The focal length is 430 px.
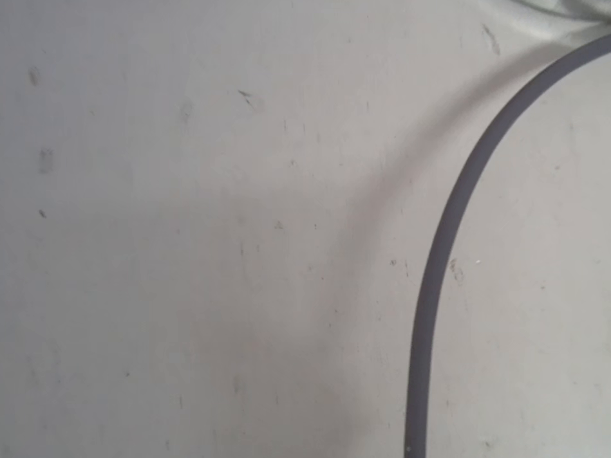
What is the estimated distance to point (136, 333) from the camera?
13.4 cm

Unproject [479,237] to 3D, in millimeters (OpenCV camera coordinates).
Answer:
(54, 3, 125)

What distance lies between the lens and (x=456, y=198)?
0.405ft

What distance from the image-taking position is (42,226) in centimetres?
14.3

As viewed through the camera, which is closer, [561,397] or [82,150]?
[561,397]

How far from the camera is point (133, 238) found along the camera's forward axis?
139 millimetres

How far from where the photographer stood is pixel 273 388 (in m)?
0.126

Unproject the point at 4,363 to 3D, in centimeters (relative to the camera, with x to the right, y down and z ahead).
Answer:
(-8.1, 3.6, 13.8)

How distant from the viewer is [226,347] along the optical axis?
130 mm

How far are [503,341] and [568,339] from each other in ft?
0.066

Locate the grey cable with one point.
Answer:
(426, 283)

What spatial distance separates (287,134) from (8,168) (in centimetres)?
8.1

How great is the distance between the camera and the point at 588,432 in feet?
0.365

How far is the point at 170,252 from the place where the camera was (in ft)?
0.449

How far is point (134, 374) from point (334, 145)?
0.280 feet

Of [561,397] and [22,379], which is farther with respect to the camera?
[22,379]

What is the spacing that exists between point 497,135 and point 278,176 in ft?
0.223
